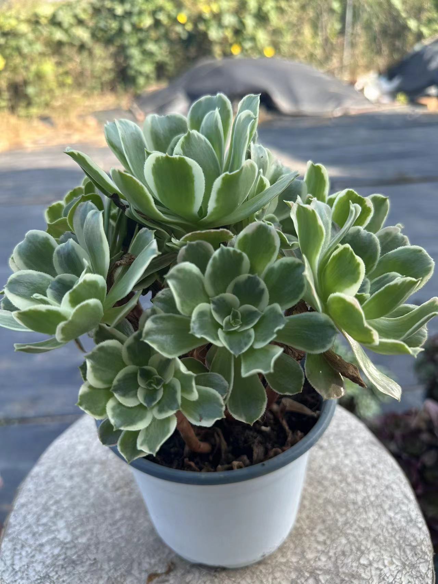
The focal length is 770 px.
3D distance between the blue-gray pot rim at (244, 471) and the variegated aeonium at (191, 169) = 16.3 cm
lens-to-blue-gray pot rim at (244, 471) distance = 41.0 cm
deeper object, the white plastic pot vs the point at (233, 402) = the white plastic pot
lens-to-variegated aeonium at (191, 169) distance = 36.0 cm
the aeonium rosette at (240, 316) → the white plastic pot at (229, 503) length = 12.9 cm
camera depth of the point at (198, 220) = 38.4 cm
